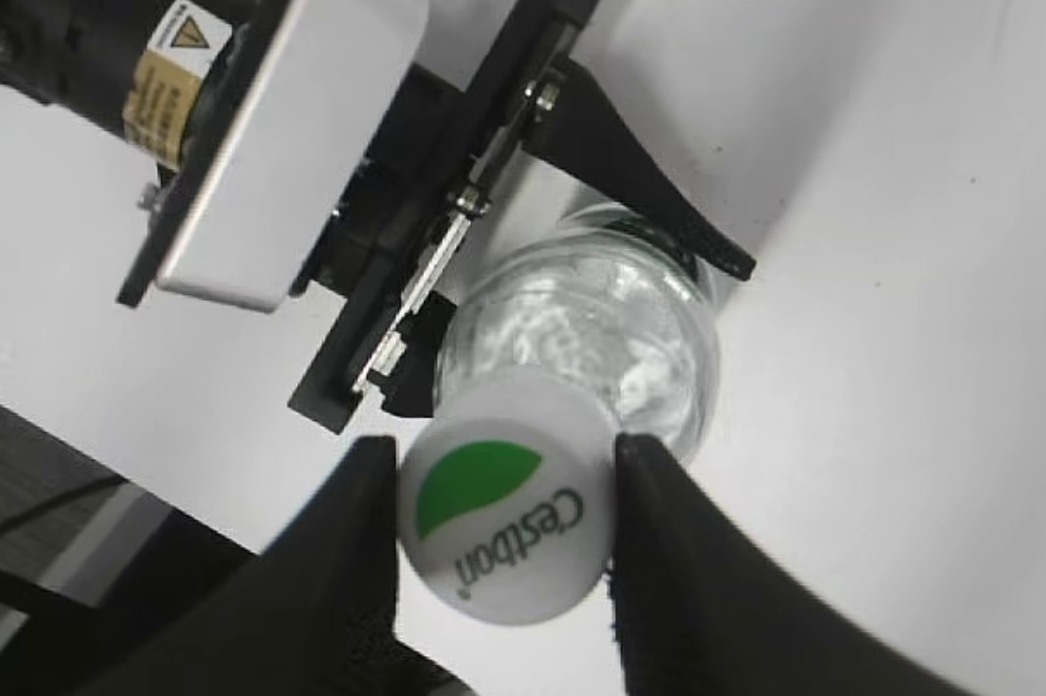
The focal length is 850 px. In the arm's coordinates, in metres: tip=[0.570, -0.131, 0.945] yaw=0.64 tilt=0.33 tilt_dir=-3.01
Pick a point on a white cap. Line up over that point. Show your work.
White cap: at (507, 510)
Going straight down, the gripper lands at: (509, 505)
Error right in the image ≈ 0.003 m
Error up in the image ≈ 0.006 m
Image right, in the arm's axes = (cos(yaw), sin(yaw)) = (cos(0.64), sin(0.64)) = (0.802, 0.597)
Image up, in the arm's axes = (-sin(yaw), cos(yaw)) = (-0.597, 0.802)
Move = error right * image right + error up * image up = 0.003 * (0.802, 0.597) + 0.006 * (-0.597, 0.802) = (-0.001, 0.007) m
Target = tip + move = (0.570, -0.131) + (-0.001, 0.007) = (0.569, -0.124) m
Distance to move = sqrt((-0.001)^2 + 0.007^2) = 0.007 m
Lined up before moving (within 0.02 m)? 0.007 < 0.02, so yes
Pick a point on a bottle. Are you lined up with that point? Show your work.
Bottle: at (585, 341)
Going straight down, the gripper lands at: (509, 505)
Error right in the image ≈ 0.004 m
Error up in the image ≈ 0.016 m
Image right, in the arm's axes = (cos(yaw), sin(yaw)) = (cos(0.64), sin(0.64)) = (0.802, 0.597)
Image up, in the arm's axes = (-sin(yaw), cos(yaw)) = (-0.597, 0.802)
Move = error right * image right + error up * image up = 0.004 * (0.802, 0.597) + 0.016 * (-0.597, 0.802) = (-0.006, 0.015) m
Target = tip + move = (0.570, -0.131) + (-0.006, 0.015) = (0.564, -0.116) m
Distance to move = sqrt((-0.006)^2 + 0.015^2) = 0.016 m
Lined up (within 0.02 m)? 0.016 < 0.02, so yes
